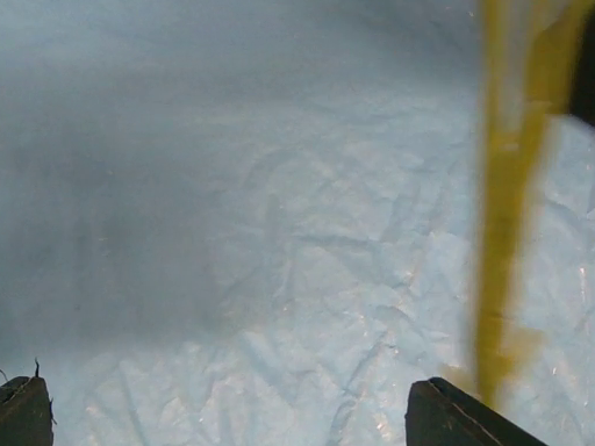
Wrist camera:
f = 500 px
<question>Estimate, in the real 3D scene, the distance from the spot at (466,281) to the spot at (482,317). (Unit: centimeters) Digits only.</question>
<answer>1.7</answer>
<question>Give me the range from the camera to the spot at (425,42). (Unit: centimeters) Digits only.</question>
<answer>22.7</answer>
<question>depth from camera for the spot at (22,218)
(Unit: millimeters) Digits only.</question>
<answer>151</answer>
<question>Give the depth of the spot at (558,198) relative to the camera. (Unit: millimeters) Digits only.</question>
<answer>243</answer>
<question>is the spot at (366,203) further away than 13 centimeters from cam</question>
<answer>Yep</answer>
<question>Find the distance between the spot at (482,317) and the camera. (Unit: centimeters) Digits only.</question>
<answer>22.0</answer>
